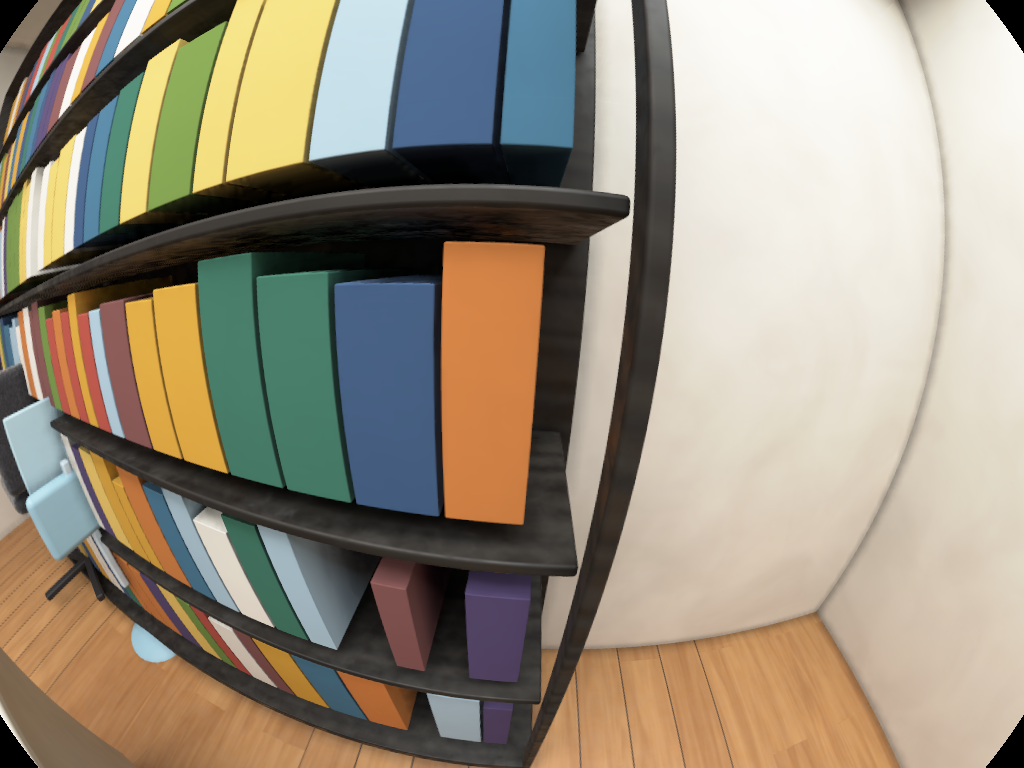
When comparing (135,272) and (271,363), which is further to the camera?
(135,272)

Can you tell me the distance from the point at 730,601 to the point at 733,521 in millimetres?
367

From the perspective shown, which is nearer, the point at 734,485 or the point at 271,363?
the point at 271,363

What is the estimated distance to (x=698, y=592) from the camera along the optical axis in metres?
0.843

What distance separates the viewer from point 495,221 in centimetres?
32.6

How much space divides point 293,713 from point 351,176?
3.910ft

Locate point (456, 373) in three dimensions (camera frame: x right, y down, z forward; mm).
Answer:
(-46, -9, 302)

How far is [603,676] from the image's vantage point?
0.833m

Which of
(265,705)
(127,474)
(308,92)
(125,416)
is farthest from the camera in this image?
(265,705)

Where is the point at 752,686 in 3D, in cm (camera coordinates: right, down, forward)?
(75.5, 95.0, 69.4)

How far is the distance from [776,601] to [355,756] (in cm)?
135.7

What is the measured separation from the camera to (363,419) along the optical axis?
0.320 m

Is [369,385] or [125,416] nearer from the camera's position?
[369,385]

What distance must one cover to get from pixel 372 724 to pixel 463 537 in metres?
0.803

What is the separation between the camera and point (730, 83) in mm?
462

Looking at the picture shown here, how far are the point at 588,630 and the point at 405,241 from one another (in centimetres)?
60.7

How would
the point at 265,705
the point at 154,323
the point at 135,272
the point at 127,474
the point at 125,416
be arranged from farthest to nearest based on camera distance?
the point at 265,705
the point at 135,272
the point at 127,474
the point at 125,416
the point at 154,323

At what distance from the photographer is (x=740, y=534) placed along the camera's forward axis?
0.772 m

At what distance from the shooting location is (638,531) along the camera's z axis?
2.541ft

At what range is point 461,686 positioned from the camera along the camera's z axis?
47.1 cm

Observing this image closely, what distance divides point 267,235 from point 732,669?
1545 mm

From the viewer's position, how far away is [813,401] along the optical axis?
65.3 centimetres

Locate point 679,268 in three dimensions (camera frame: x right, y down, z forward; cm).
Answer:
(30.3, -20.9, 59.5)
